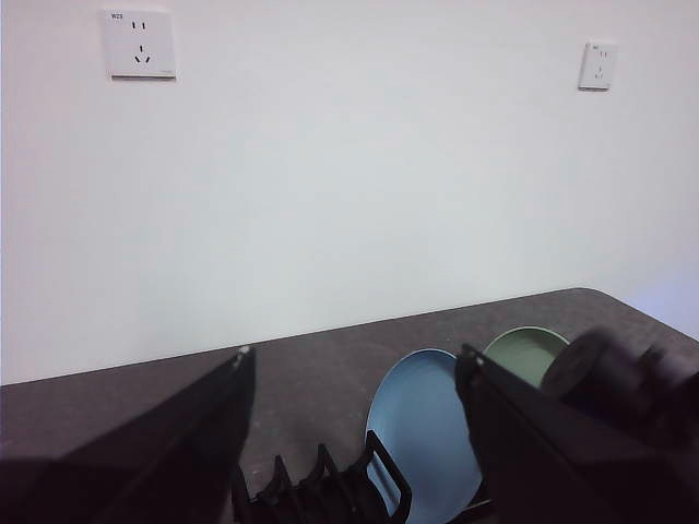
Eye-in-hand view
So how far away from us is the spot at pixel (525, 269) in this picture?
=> 1.122 m
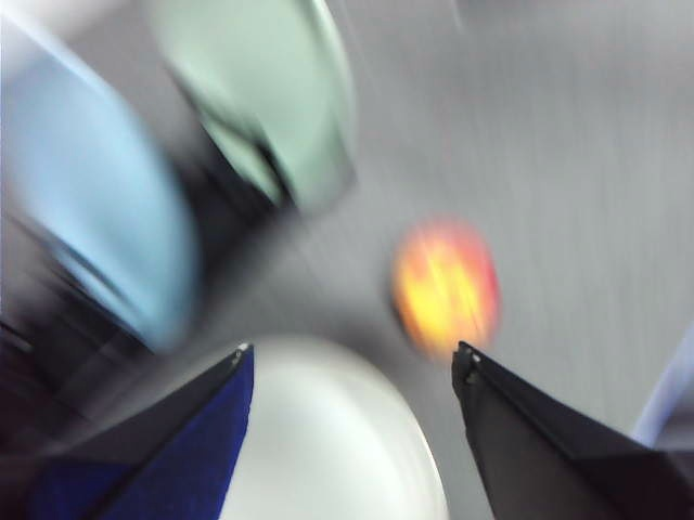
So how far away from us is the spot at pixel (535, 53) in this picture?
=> 0.511 m
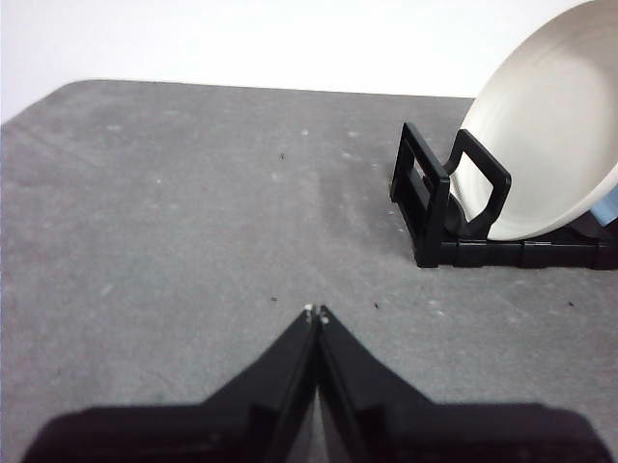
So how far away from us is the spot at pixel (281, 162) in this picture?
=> 0.495 m
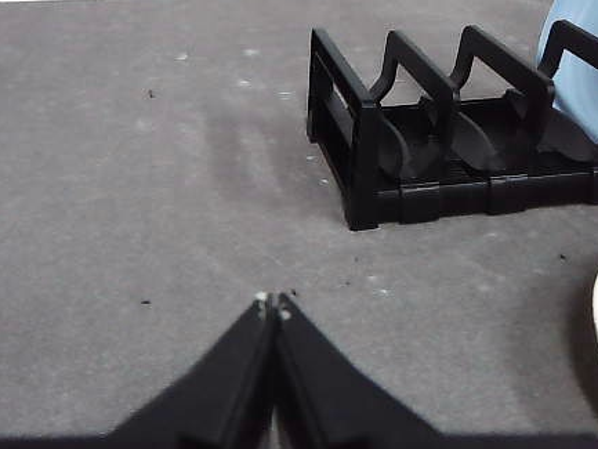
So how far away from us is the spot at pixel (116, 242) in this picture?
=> 0.338 m
